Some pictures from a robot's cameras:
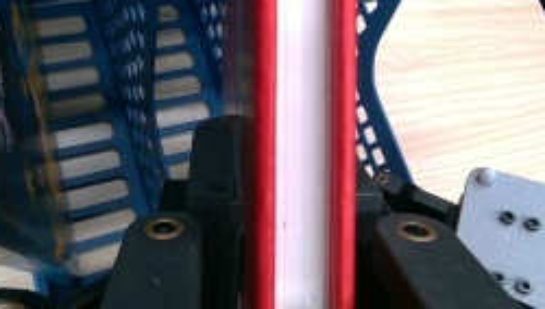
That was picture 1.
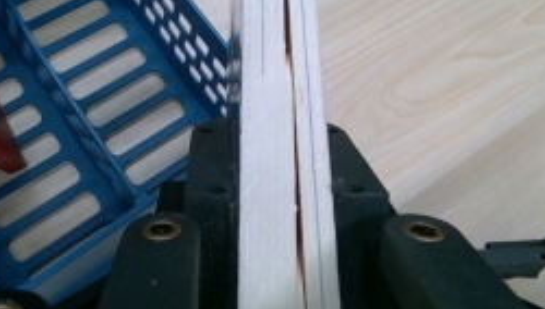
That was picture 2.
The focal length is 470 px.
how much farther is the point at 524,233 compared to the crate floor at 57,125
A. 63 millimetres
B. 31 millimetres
A

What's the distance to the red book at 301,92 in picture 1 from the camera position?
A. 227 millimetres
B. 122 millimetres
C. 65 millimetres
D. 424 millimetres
C

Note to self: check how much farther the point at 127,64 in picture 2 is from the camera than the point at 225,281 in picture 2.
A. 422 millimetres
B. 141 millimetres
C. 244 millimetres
C

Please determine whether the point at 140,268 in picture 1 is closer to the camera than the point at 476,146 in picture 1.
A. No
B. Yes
B

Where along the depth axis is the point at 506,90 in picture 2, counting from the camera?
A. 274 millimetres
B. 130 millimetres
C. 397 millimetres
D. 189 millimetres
C

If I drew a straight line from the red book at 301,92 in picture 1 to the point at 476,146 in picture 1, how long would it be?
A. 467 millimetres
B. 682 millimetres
A

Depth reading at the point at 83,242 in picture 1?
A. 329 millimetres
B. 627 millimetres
A

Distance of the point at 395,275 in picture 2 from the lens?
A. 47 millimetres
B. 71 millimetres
B

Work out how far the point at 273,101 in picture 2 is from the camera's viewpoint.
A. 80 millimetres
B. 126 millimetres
A

